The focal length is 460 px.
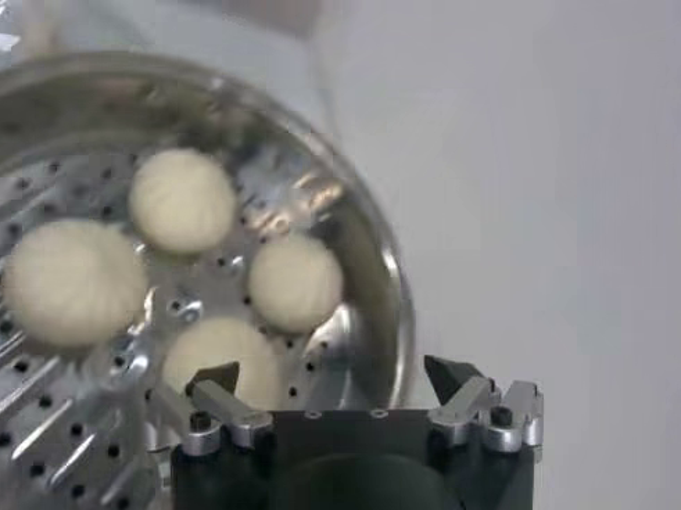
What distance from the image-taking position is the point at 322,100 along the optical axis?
0.741 meters

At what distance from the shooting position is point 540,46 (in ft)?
1.560

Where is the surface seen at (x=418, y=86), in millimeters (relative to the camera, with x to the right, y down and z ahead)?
(99, -217, 599)

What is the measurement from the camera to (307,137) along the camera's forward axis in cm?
34.9

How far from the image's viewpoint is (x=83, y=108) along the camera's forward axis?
29.4cm

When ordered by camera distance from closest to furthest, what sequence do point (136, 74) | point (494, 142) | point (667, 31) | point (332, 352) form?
point (136, 74)
point (332, 352)
point (667, 31)
point (494, 142)

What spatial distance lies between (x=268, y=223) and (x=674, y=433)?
0.372 meters

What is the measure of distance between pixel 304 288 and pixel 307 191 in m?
0.085

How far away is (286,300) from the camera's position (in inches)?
12.41

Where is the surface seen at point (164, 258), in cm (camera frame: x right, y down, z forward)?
(-12.4, 0.2, 31.5)

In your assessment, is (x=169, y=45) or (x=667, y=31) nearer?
(x=667, y=31)

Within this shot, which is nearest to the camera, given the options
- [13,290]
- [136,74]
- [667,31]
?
[13,290]

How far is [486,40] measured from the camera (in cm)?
52.3

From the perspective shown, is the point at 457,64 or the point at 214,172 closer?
the point at 214,172

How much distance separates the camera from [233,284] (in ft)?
1.093

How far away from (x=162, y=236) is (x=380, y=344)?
16.6cm

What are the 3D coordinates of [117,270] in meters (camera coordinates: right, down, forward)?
(-0.124, 0.009, 0.245)

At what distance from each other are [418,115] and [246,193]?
31.6 cm

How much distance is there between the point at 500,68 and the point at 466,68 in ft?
0.148

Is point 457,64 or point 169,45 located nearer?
point 457,64

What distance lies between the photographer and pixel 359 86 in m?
0.686

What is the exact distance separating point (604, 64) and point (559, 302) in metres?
0.223

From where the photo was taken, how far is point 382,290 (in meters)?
0.333
